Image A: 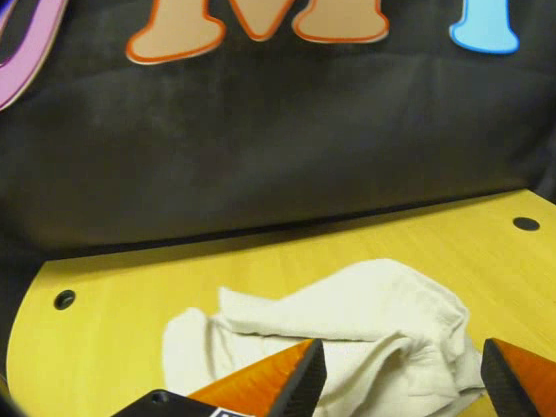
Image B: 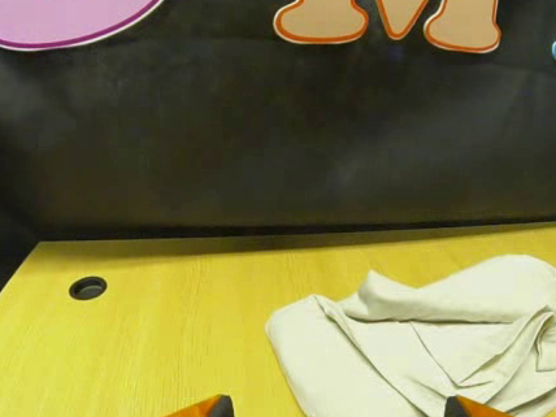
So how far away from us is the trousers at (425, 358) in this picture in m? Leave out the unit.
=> 0.314
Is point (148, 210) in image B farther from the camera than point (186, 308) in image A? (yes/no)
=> yes
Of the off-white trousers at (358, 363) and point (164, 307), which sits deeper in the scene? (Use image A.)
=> point (164, 307)
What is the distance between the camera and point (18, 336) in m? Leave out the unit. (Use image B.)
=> 0.400
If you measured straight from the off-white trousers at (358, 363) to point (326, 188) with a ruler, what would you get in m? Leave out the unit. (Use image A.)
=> 0.303
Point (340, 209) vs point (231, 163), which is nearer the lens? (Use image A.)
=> point (231, 163)
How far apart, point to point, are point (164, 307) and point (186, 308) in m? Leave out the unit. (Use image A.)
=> 0.036
